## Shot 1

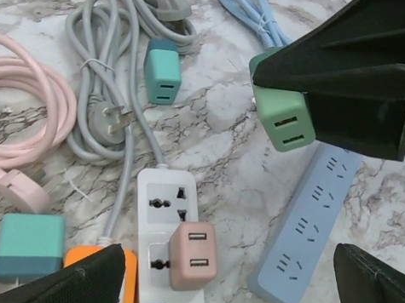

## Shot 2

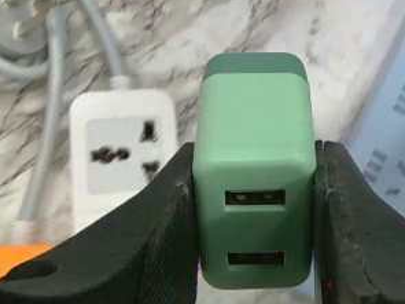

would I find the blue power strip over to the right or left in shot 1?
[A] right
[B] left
[A]

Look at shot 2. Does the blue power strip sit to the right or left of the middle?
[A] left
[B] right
[B]

